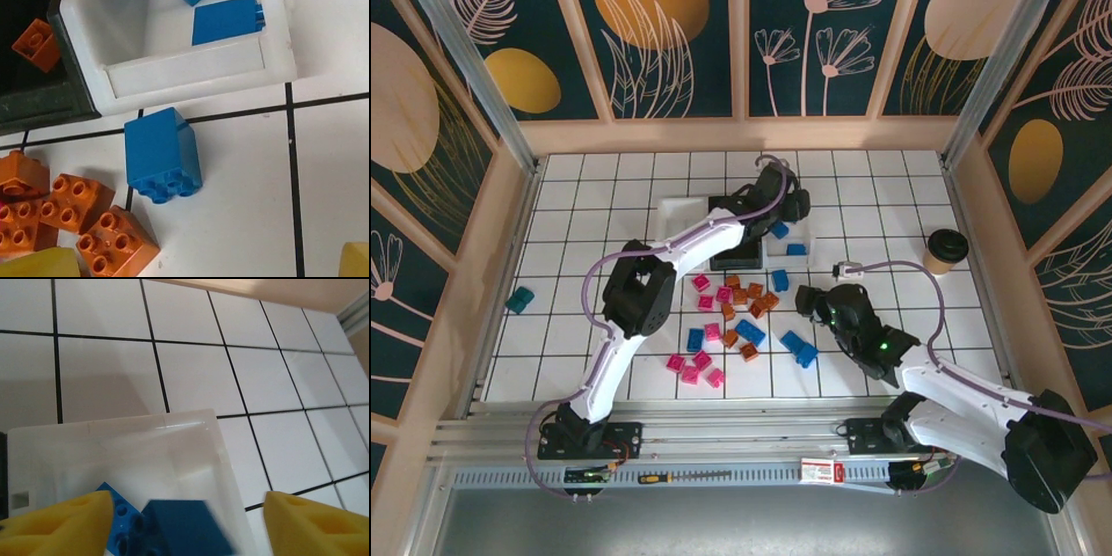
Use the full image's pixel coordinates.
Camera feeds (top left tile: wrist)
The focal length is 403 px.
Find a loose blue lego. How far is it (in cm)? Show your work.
Pixel: (162, 154)
Edges: (153, 113), (168, 200)
Size in pixels = sqrt((168 - 153)^2 + (200 - 113)^2) = 88 px
Physical size: about 5.0 cm
Distance = focal length * physical size / size in pixels = 403 * 5.0 / 88 = 22.9 cm
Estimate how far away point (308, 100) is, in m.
0.230
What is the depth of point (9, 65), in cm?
33.0
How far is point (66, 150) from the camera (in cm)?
28.2
